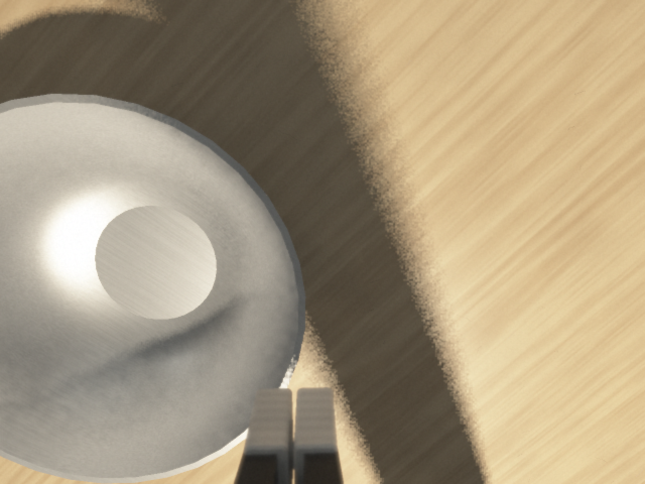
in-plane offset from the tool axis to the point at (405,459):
Right 0.069 m, down 0.153 m
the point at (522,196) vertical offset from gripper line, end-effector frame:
Up 0.031 m
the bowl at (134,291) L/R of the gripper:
Left
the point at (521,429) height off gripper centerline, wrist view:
Down 0.132 m
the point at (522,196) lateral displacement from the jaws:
Right 0.130 m
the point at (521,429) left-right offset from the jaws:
Right 0.149 m
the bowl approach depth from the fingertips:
0.145 m
